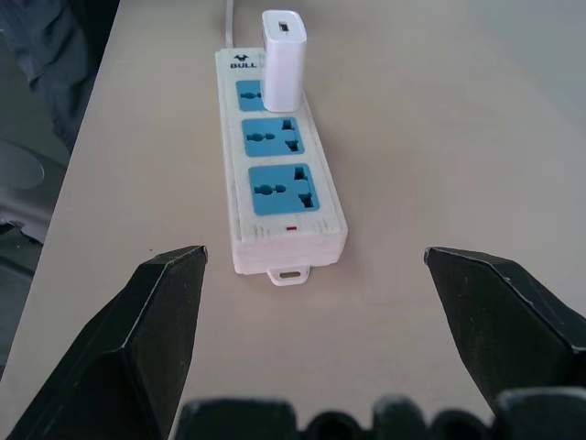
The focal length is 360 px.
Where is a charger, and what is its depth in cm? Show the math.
Pixel: (282, 60)
Opposite edges: (264, 61), (303, 61)
Apparent span = 303 - 264 = 39 px
Actual span: about 2.2 cm
Depth = focal length * actual span / apparent span = 360 * 2.2 / 39 = 20.3 cm
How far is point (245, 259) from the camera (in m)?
0.181
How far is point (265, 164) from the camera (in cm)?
20.1
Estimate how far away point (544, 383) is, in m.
0.062
